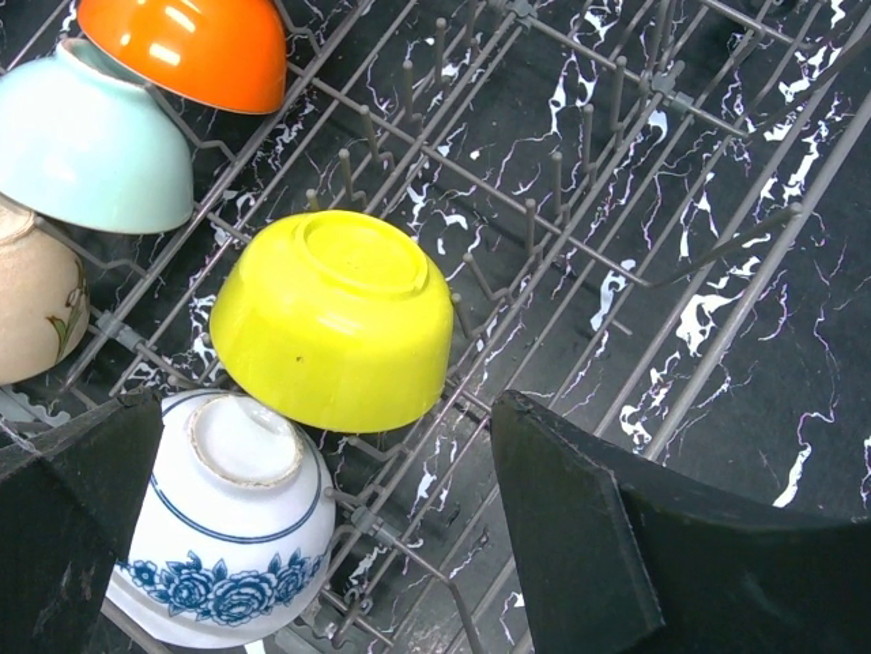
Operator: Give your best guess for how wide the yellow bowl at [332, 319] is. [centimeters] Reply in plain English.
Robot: The estimated width of the yellow bowl at [332, 319] is 9.9 centimeters.
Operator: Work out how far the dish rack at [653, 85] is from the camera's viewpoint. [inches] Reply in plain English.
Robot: The dish rack at [653, 85] appears at a camera distance of 15.4 inches.
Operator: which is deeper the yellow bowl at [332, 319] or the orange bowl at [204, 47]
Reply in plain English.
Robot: Of the yellow bowl at [332, 319] and the orange bowl at [204, 47], the more distant from the viewpoint is the orange bowl.
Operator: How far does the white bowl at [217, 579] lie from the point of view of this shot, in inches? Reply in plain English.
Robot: The z-distance from the camera to the white bowl at [217, 579] is 8.4 inches.
